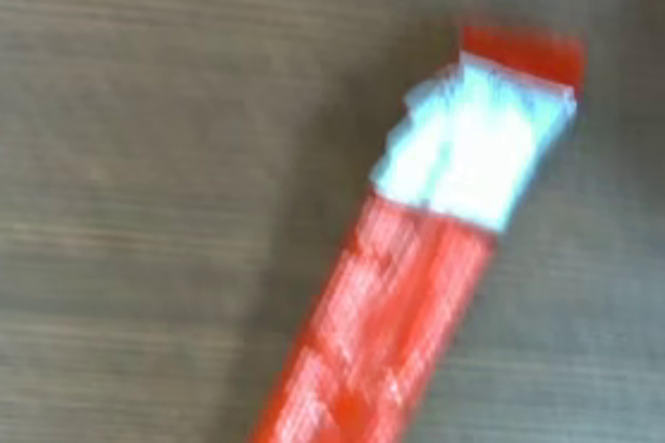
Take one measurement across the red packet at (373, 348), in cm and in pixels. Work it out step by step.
Physical size ≈ 2.5 cm
Endpoints: (312, 316), (426, 376)
Apparent size = √((426 - 312)² + (376 - 316)²) = 129 px
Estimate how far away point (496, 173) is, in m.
0.135
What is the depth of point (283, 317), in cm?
15.6
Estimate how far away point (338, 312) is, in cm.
14.3
